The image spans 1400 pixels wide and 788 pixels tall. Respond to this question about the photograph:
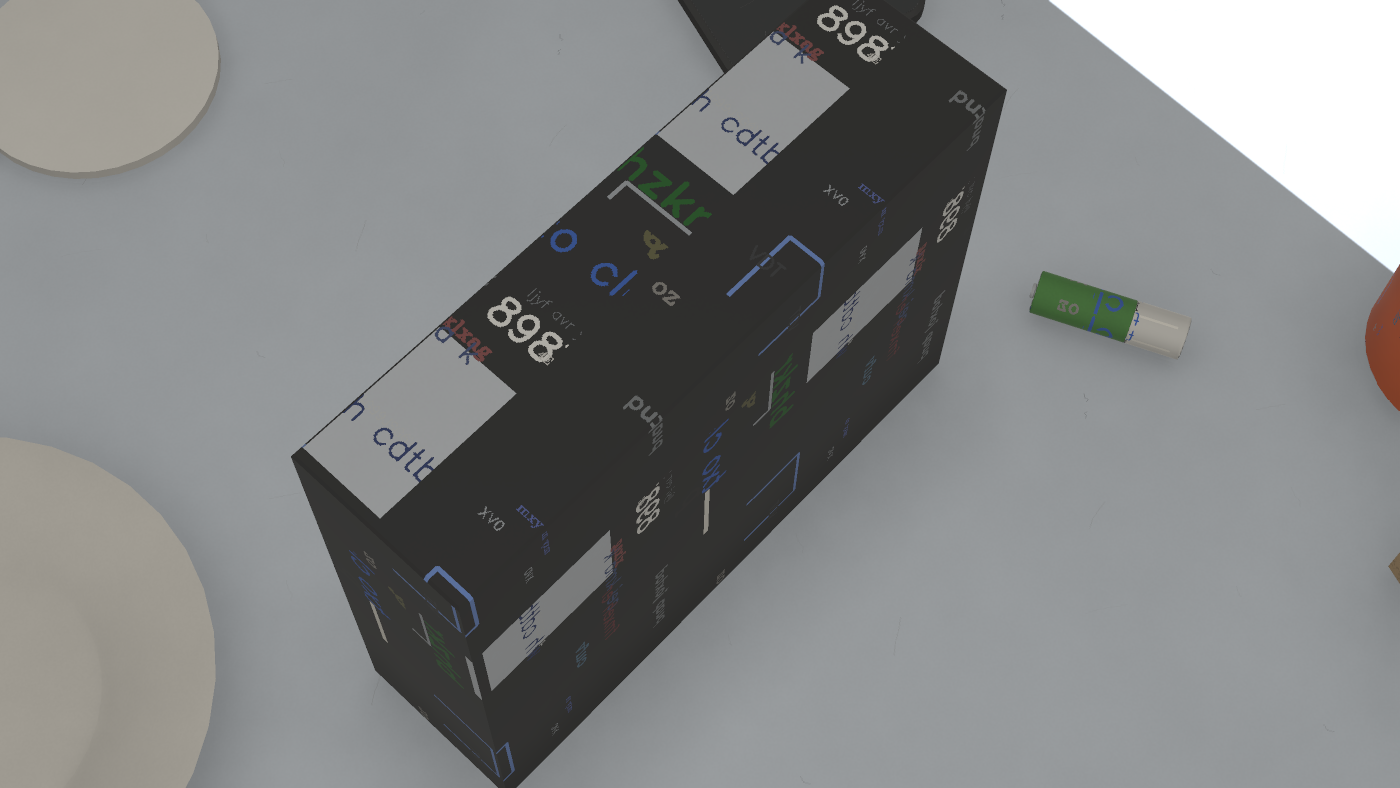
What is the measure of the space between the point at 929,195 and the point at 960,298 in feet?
0.47

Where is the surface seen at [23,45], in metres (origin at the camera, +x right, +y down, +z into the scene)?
(-0.234, -0.120, 0.712)

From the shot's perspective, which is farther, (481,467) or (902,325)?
(902,325)

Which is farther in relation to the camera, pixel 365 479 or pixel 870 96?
pixel 870 96

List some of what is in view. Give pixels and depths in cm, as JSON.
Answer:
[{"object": "battery", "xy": [1109, 315], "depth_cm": 65.9}]

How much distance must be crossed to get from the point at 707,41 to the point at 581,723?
24.7 cm

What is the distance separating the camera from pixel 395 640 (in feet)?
1.81

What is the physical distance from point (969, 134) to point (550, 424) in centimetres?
13.5

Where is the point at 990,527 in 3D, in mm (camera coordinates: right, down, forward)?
(90, 41, 640)

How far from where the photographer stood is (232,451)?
2.128 feet

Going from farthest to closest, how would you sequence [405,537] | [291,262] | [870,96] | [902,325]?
[291,262] > [902,325] > [870,96] > [405,537]

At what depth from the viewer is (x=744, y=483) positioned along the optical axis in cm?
57.8

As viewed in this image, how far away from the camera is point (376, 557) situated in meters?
0.49

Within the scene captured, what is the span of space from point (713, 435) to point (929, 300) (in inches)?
4.27

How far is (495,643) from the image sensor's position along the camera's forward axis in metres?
0.50

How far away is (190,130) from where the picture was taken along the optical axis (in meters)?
0.70

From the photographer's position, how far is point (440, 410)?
19.08 inches

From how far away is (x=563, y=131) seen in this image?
0.70 m
